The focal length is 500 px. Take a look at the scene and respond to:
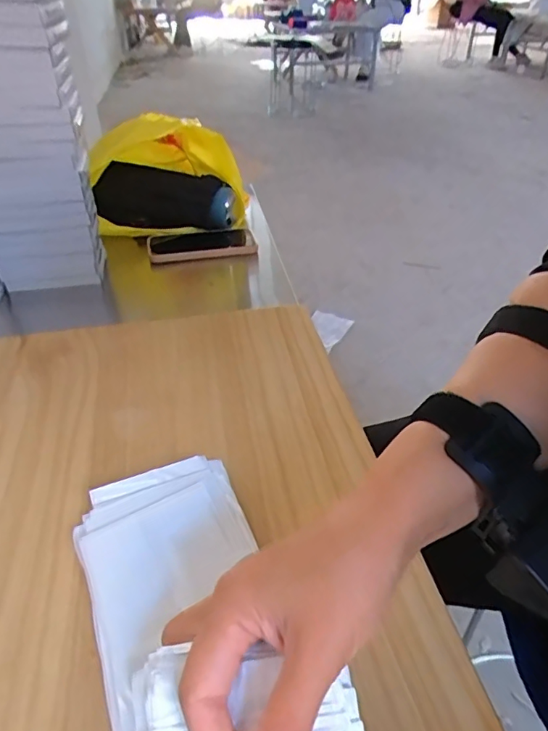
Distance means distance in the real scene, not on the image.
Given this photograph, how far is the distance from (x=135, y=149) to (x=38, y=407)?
0.534 metres

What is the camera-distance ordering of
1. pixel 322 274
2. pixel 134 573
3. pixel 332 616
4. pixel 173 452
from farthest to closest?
pixel 322 274, pixel 173 452, pixel 134 573, pixel 332 616

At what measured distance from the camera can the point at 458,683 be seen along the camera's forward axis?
10.02 inches

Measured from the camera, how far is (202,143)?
2.597ft

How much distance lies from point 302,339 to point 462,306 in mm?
1162

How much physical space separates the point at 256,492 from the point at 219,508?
0.035 metres

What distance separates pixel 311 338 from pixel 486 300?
3.831 ft

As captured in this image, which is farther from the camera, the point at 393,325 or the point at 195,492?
the point at 393,325

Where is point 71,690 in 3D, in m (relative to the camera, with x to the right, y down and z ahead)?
(-0.102, 0.163, 0.253)

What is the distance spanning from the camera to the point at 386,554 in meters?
0.205

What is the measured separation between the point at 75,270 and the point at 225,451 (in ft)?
1.444

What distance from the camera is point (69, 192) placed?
2.040ft

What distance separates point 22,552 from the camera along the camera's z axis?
316 mm

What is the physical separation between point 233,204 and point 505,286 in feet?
3.497

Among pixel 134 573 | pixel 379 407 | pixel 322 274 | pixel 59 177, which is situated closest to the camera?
pixel 134 573

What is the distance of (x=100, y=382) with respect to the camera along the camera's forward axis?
0.439 m

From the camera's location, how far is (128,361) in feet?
1.511

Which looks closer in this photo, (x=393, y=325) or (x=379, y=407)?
(x=379, y=407)

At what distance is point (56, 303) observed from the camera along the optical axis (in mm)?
716

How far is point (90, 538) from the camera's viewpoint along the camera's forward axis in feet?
0.990

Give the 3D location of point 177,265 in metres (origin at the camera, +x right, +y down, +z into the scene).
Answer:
(-0.147, -0.152, 0.764)

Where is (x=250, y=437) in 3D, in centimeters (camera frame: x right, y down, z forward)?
(-1.8, 5.6, 39.1)
